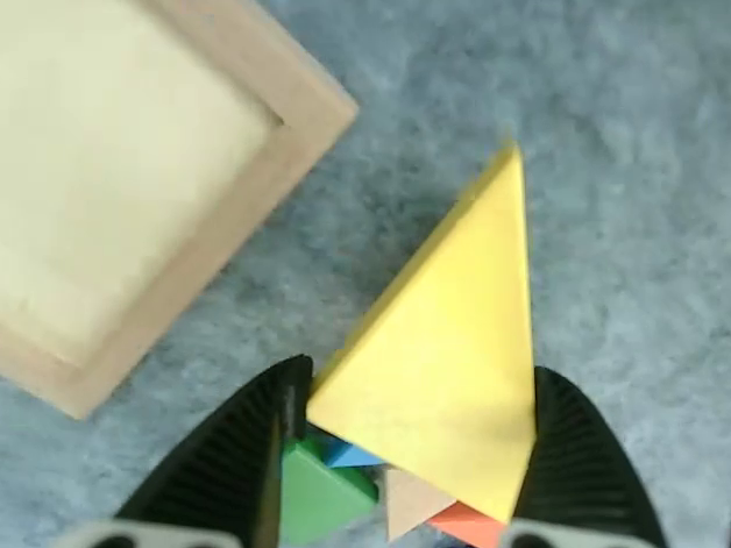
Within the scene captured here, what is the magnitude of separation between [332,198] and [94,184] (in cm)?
5.3

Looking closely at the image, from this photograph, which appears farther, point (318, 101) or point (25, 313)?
point (25, 313)

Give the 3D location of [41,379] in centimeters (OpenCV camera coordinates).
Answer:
(-8.8, 2.9, 14.5)

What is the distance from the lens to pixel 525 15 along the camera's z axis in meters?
0.095

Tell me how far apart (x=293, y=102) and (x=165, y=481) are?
0.224ft

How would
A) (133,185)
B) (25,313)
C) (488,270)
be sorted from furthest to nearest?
(25,313), (133,185), (488,270)

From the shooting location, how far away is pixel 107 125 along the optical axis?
11.2cm

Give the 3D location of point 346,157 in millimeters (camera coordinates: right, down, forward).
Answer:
(-4, -25, 112)

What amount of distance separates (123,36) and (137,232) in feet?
0.142

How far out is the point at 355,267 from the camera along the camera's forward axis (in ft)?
0.414

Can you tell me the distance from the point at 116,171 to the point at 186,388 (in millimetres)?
66

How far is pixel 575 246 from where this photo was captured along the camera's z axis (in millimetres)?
117

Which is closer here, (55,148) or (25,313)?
(55,148)

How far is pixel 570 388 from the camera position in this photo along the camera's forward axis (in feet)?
0.352

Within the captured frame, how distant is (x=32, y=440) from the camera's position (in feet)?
0.563

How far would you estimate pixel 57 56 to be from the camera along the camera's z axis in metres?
0.105

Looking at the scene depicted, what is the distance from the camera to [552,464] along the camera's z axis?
3.59 inches
